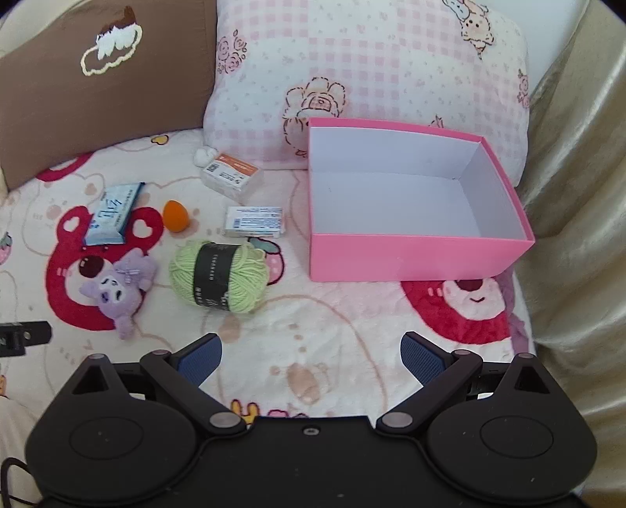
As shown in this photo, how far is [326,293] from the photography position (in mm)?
365

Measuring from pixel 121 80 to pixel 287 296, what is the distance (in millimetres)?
486

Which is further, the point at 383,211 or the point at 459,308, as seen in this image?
the point at 383,211

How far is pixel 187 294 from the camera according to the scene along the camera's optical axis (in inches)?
12.15

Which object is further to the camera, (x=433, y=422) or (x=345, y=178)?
(x=345, y=178)

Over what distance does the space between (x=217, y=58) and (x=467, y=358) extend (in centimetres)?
53.5

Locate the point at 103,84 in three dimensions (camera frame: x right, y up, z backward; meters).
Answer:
(-0.380, 0.342, -0.347)

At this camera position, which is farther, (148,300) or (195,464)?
(148,300)

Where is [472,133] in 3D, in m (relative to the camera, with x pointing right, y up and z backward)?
(0.288, 0.244, -0.416)

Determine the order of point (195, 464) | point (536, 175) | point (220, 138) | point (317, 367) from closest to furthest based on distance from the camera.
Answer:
1. point (195, 464)
2. point (317, 367)
3. point (220, 138)
4. point (536, 175)

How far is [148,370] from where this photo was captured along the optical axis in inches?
2.95

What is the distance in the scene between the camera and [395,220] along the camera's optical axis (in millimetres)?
420

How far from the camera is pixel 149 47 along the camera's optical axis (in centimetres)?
32.6

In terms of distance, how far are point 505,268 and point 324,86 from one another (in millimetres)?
381

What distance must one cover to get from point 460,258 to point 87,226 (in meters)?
0.575

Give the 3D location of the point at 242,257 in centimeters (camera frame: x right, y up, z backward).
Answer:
(-7.3, 1.4, -30.9)

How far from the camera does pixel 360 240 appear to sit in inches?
11.27

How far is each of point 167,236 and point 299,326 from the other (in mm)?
237

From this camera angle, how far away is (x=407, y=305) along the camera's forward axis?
36.1 centimetres

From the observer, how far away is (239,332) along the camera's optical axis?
0.334m

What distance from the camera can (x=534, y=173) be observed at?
562 millimetres

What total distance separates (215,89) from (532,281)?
2.624 ft

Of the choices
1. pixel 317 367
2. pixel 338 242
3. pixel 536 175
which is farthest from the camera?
pixel 536 175
